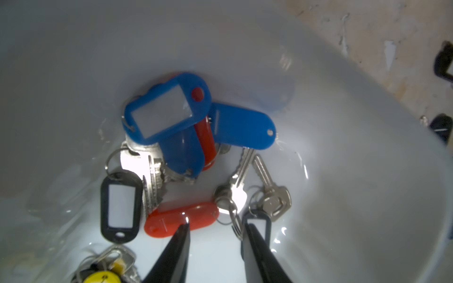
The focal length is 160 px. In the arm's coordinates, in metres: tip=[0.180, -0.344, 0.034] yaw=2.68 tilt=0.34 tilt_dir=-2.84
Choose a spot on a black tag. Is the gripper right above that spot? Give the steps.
Black tag: at (120, 205)
Going straight down, the gripper lands at: (215, 211)
Error right in the image ≈ -0.058 m
Error up in the image ≈ 0.014 m
Image right, in the arm's axes = (cos(yaw), sin(yaw)) = (cos(2.68), sin(2.68)) = (-0.895, 0.445)
Image up, in the arm's axes = (-sin(yaw), cos(yaw)) = (-0.445, -0.895)
Move = error right × image right + error up × image up = -0.058 × (-0.895, 0.445) + 0.014 × (-0.445, -0.895) = (0.046, -0.038) m
New position = tip + move = (0.180, -0.344) + (0.046, -0.038) = (0.226, -0.382) m
Distance to move = √(0.046² + (-0.038)²) = 0.060 m
Lined up (within 0.02 m)? 0.060 ≥ 0.02, so no
